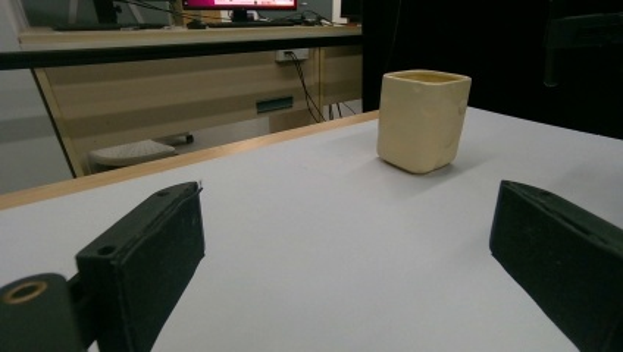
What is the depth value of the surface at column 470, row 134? Around 51.5 centimetres
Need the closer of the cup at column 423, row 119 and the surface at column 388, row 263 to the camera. The surface at column 388, row 263
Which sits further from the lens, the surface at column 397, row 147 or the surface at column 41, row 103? The surface at column 41, row 103
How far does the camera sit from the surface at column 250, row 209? Around 32.3 centimetres
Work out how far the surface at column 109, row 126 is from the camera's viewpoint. Around 126.9 centimetres
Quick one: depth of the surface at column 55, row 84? Around 111.0 centimetres
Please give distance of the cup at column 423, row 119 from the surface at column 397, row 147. Around 5.0 centimetres
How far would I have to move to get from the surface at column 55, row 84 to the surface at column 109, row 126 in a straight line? Around 22.2 centimetres
